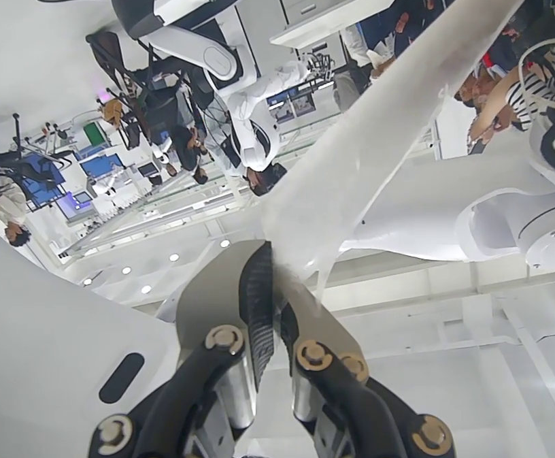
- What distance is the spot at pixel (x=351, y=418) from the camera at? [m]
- 0.069 m
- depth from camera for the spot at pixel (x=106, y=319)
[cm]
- 40.0 cm
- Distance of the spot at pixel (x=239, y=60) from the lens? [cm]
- 183.7 cm
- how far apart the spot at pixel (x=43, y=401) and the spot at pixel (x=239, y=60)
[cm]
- 188.1 cm
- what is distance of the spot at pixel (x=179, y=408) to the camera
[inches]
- 2.7 in
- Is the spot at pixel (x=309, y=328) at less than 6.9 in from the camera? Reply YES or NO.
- YES
